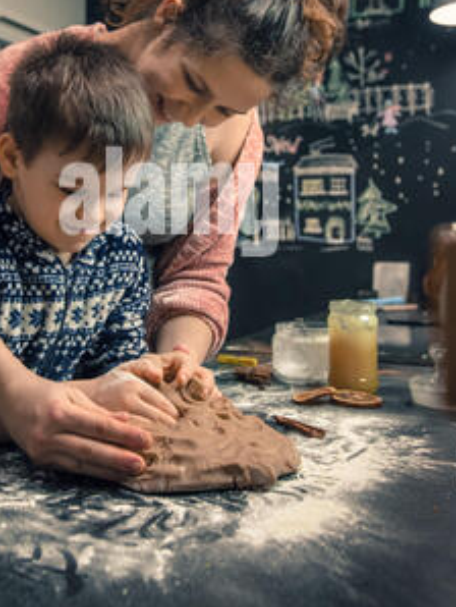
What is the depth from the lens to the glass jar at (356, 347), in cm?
101.7
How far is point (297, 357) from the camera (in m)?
1.078
